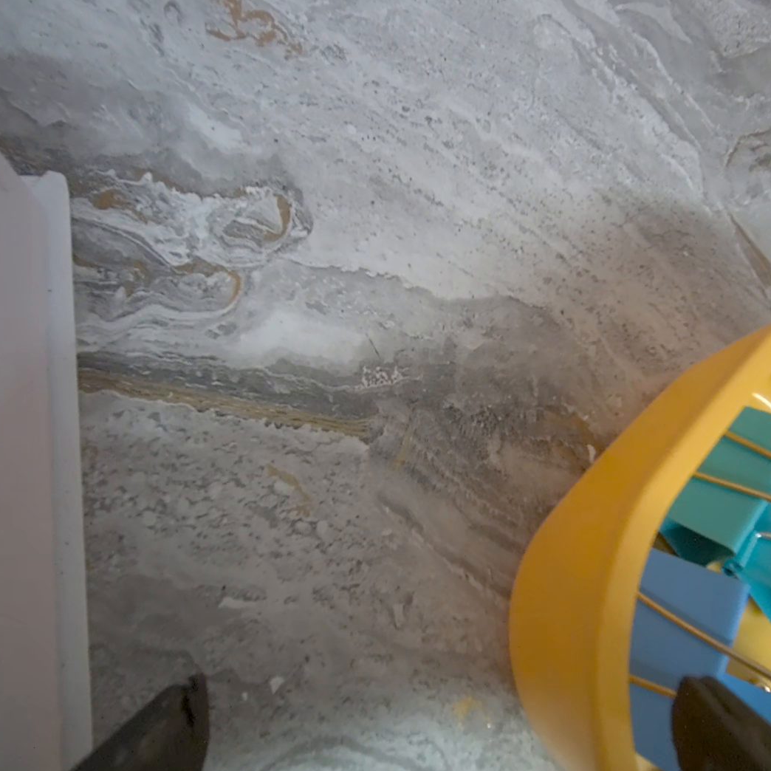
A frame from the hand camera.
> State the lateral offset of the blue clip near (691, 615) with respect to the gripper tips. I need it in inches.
To be in line with the blue clip near (691, 615), the fingertips should slide 2.5 in right.
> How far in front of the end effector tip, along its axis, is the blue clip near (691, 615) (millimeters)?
For the fingertips to be even with the blue clip near (691, 615), the arm must advance 30 mm.
